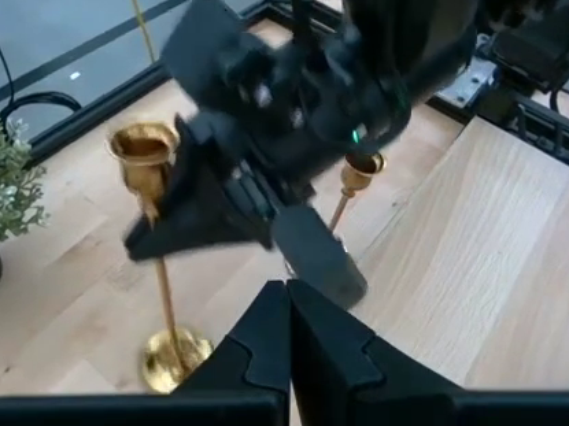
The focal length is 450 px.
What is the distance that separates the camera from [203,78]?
0.17 m

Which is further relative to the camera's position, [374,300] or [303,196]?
[374,300]

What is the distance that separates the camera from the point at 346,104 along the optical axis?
210 millimetres

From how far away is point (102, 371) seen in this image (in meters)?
0.36

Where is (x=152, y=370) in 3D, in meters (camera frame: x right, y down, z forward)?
(-0.114, 0.137, 0.372)

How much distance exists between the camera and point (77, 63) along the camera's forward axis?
1.88 meters

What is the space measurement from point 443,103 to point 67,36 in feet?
6.37

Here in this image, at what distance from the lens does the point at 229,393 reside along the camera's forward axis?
0.120 ft

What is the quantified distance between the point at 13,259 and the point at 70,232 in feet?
0.20

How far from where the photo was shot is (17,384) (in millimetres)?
346

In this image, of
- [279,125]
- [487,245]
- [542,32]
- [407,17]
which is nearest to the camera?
[407,17]

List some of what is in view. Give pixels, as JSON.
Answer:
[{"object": "gold candle stick holder", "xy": [165, 296]}]

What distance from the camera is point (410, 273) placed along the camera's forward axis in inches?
11.99

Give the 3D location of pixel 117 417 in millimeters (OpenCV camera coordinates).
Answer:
(-14, 17, 34)

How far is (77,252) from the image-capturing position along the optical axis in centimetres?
42.5

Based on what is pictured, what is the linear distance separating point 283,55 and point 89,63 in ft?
6.61

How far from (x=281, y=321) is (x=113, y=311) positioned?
361 millimetres

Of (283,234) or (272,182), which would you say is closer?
(283,234)
